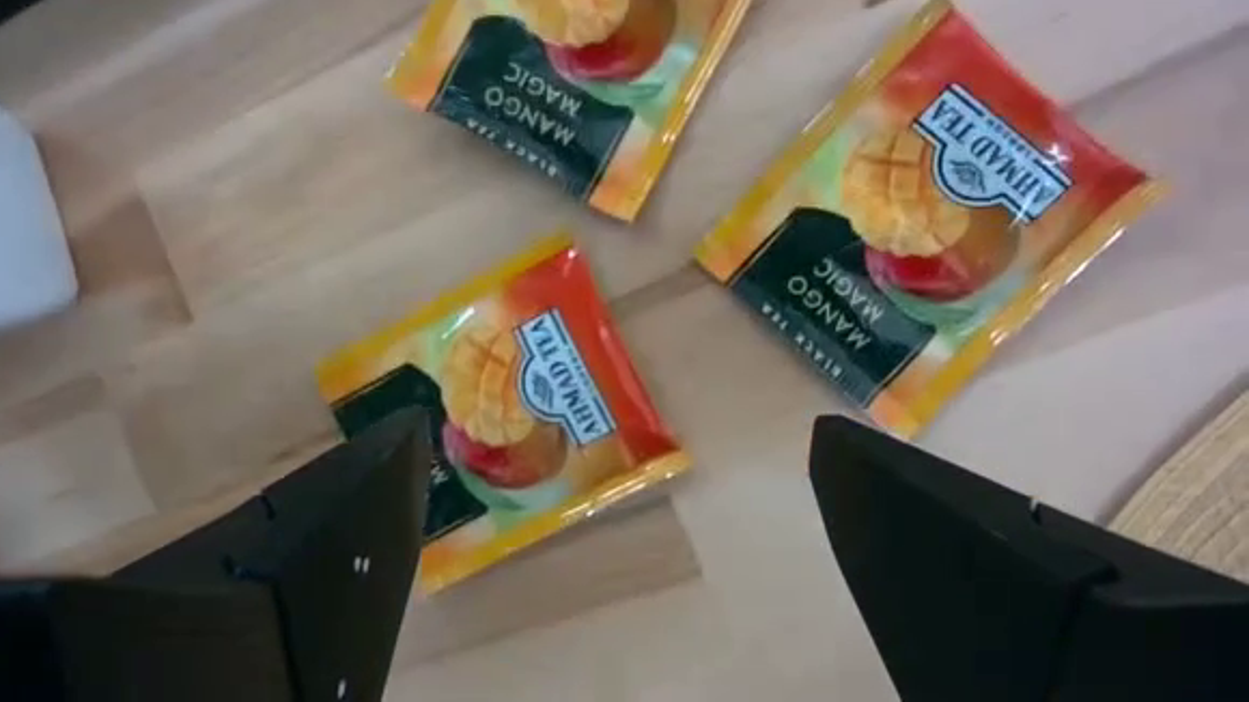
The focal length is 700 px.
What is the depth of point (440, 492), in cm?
20.0
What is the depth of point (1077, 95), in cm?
18.9
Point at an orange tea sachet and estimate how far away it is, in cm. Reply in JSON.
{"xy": [504, 358], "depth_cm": 20.0}
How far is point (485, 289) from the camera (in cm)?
20.1
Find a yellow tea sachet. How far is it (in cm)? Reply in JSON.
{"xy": [563, 57], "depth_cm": 18.1}
